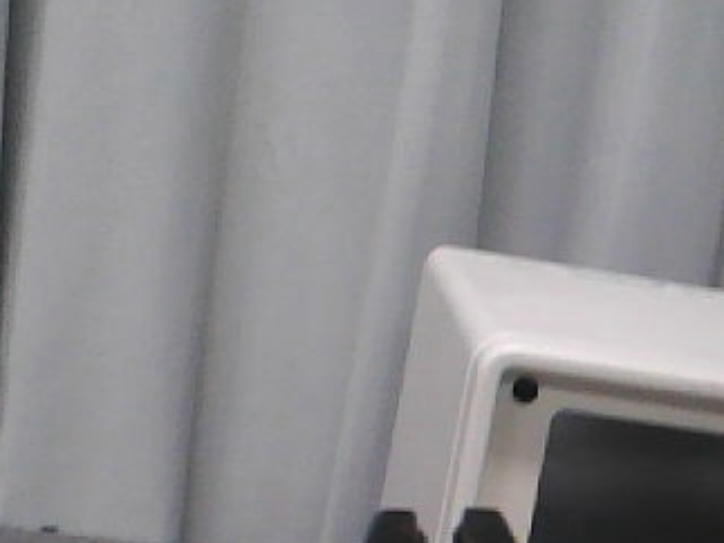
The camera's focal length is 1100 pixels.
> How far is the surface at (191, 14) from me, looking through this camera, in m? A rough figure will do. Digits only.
0.59
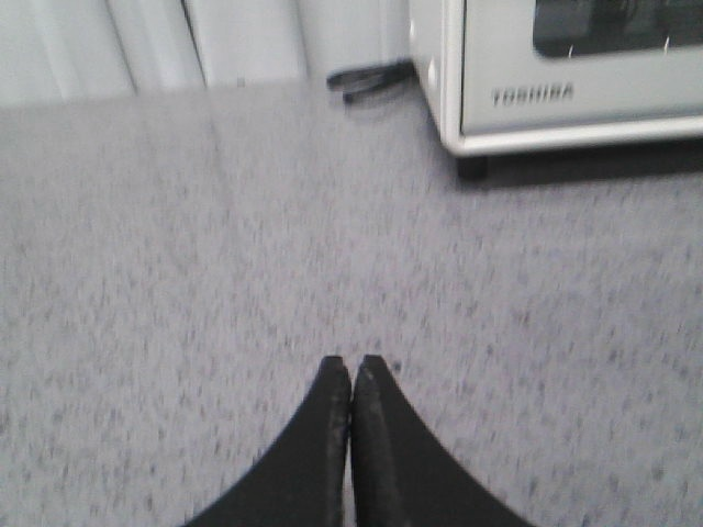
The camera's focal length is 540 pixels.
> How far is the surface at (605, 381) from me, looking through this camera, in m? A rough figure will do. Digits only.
0.18
